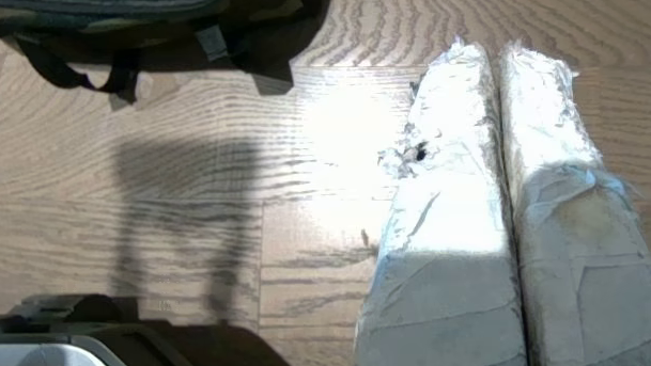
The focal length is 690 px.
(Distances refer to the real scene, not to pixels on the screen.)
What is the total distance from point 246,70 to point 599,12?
0.367 meters

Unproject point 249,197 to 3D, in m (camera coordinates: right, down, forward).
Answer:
(-0.073, 0.014, 0.710)

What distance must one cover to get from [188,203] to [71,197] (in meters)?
0.120

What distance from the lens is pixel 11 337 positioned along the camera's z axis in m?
0.455

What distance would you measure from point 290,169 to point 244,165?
0.047 m

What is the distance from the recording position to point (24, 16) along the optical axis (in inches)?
23.49

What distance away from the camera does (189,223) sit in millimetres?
719

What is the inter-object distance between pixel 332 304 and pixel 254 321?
0.254 feet

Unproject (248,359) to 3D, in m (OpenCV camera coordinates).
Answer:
(-0.070, 0.167, 0.699)

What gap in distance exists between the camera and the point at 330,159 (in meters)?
0.698

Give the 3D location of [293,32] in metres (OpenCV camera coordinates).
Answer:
(-0.032, -0.156, 0.715)

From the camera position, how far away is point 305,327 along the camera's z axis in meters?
0.692

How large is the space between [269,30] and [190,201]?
19.1cm

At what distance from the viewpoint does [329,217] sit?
694 mm

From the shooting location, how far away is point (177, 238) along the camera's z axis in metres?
0.720

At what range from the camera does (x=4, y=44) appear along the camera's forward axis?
70.6 centimetres

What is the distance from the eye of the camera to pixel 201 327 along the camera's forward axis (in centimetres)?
70.9

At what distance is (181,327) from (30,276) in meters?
0.162
